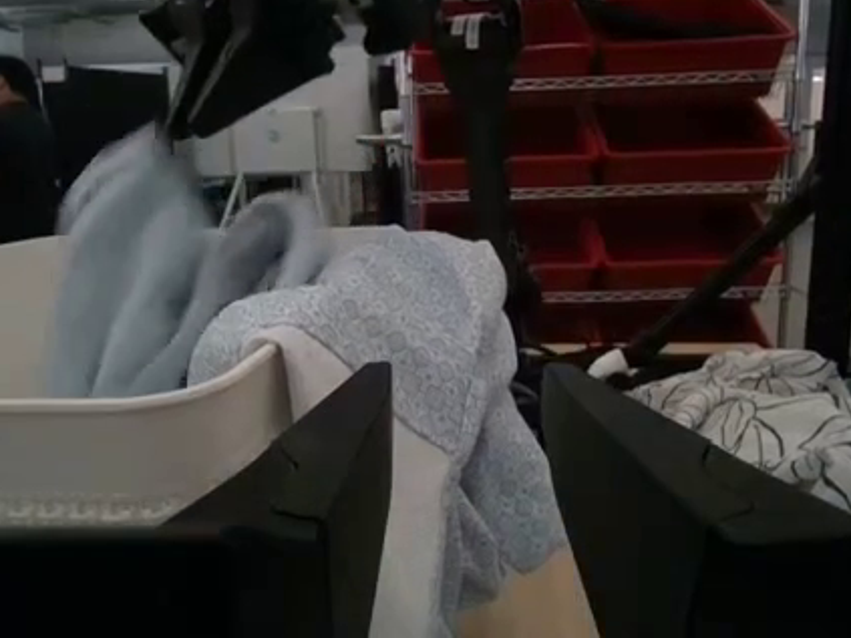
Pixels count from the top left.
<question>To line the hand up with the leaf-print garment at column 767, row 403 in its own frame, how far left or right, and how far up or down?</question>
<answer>The sideways and vertical offset from the gripper's axis to the leaf-print garment at column 767, row 403 is 18.0 cm to the right and 12.9 cm down.</answer>
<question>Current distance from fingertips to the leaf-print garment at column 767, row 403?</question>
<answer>The gap from the gripper tips to the leaf-print garment at column 767, row 403 is around 30.8 cm.</answer>
